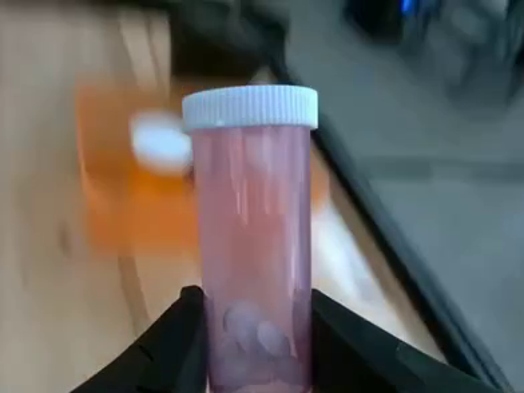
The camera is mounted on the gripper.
Prompt: What length does the white cap at (246, 106) have?
Response: 2.7 cm

Prompt: So how far away from us is the white cap at (246, 106) in this picture?
Response: 8.1 cm

